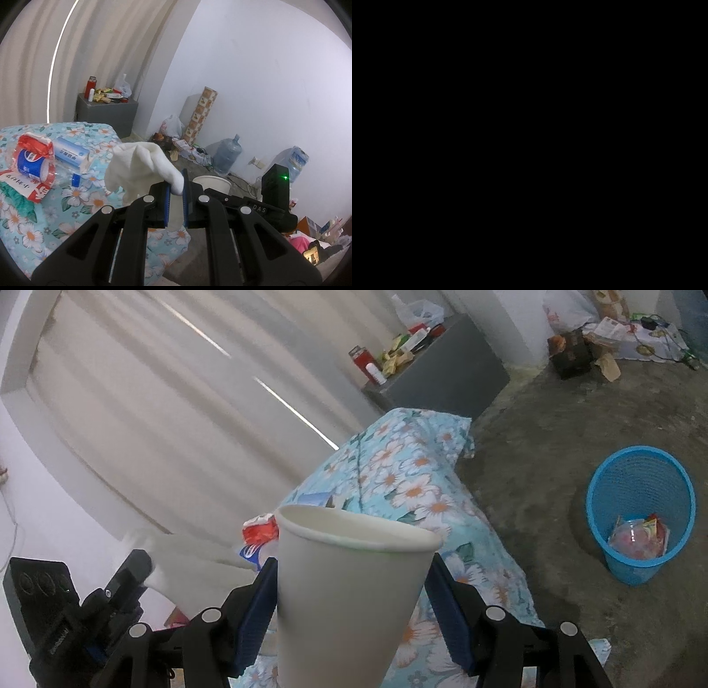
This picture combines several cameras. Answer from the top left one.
The patterned roll seen at (200, 117) and the blue-and-white box seen at (70, 154): which is further from the camera?
A. the blue-and-white box B. the patterned roll
B
Tell me the distance from the viewpoint to the grey cabinet seen at (106, 114).
A. 49.3 cm B. 98.5 cm
B
How much more distant than the spot at (111, 225) is the crumpled white tissue seen at (140, 167)?
A. 2.2 cm B. 4.6 cm C. 0.5 cm D. 1.0 cm
B
What depth does the camera see the spot at (191, 128) at?
A. 90.0 cm B. 51.3 cm C. 157.8 cm D. 276.8 cm
C
